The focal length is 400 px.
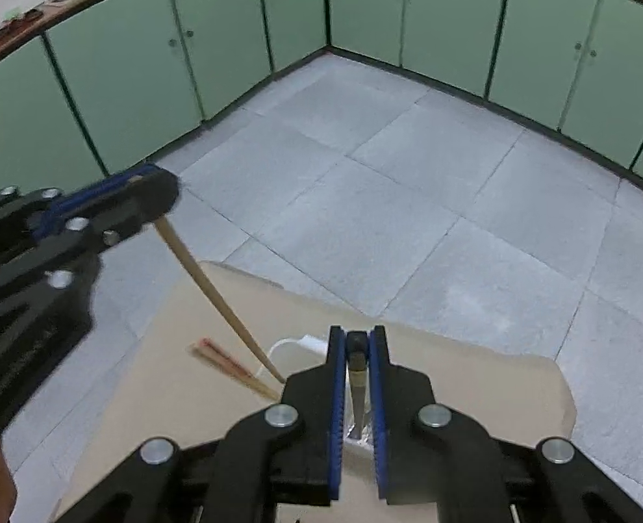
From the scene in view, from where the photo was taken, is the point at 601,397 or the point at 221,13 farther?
the point at 221,13

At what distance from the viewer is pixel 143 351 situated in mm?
523

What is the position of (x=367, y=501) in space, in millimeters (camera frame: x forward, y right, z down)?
(394, 47, 275)

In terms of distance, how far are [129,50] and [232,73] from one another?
0.533 metres

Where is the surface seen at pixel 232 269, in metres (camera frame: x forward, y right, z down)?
(0.595, -0.134, 0.013)

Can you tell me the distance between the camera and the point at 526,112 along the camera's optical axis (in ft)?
4.856

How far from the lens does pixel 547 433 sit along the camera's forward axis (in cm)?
40.9

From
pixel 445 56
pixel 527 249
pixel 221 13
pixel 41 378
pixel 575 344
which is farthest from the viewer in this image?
pixel 445 56

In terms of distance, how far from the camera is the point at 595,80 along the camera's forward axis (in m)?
1.143

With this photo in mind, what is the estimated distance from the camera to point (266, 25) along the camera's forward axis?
157.7 cm

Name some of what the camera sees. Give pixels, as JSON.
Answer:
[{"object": "wooden handle", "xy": [218, 298]}, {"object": "slim utensil", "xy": [358, 389]}]

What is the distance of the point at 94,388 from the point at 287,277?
0.690m

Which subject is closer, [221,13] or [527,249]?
[527,249]

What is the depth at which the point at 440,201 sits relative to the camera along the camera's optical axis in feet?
4.315

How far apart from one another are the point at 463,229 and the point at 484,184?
9.72 inches

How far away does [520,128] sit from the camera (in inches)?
60.44

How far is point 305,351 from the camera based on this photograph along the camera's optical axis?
0.386 metres

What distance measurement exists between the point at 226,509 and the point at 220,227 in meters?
1.316
